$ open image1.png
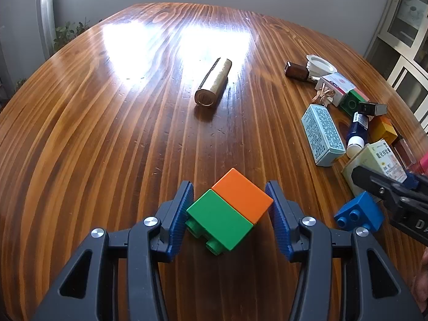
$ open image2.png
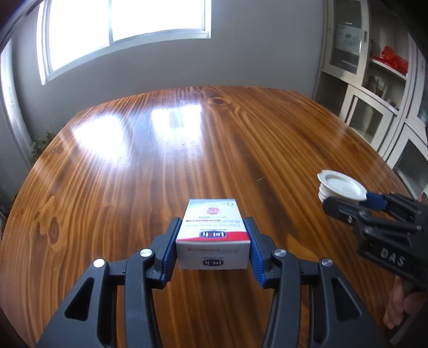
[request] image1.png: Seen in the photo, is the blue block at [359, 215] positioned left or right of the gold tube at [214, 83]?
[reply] right
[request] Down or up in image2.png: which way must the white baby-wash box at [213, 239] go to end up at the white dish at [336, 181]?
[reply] up
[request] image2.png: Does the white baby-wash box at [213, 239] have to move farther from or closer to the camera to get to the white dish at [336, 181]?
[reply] farther
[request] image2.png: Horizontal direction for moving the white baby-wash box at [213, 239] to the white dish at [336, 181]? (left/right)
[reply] right
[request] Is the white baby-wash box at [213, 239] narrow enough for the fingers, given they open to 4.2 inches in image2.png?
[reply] yes
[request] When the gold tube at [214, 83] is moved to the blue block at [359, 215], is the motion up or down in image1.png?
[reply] down
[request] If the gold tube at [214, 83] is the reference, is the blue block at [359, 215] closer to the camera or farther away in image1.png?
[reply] closer
